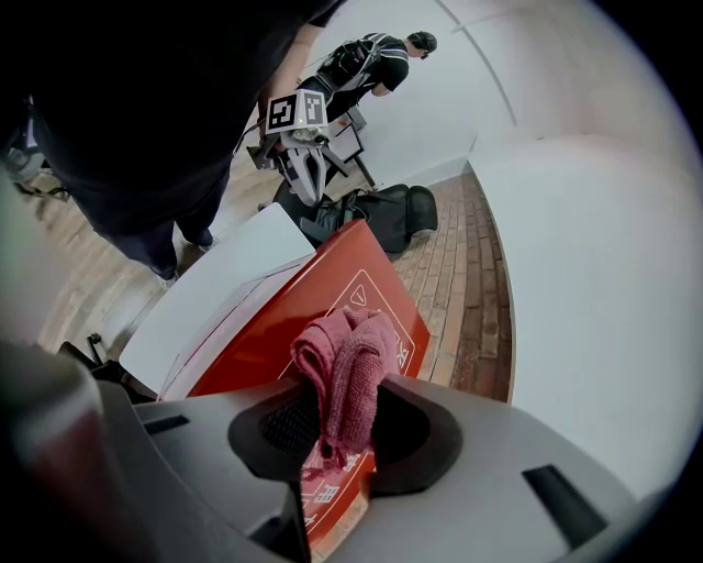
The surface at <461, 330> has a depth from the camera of 450 millimeters.
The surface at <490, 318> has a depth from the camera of 414 millimeters.
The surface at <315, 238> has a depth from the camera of 798 millimeters.
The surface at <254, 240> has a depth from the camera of 561 millimeters.
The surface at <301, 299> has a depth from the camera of 109 millimeters.
